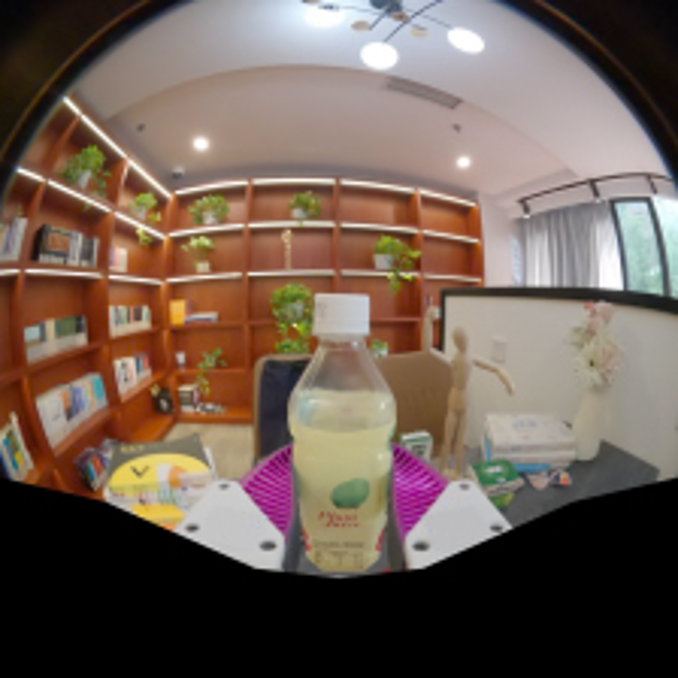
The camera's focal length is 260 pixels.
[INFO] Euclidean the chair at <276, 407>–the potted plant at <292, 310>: 4.3 feet
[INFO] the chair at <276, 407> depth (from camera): 3.1 feet
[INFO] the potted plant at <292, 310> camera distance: 7.1 feet
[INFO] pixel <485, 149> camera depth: 5.3 feet
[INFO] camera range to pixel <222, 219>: 6.7 feet
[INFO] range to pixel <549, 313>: 2.2 feet
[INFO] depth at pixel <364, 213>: 8.0 feet
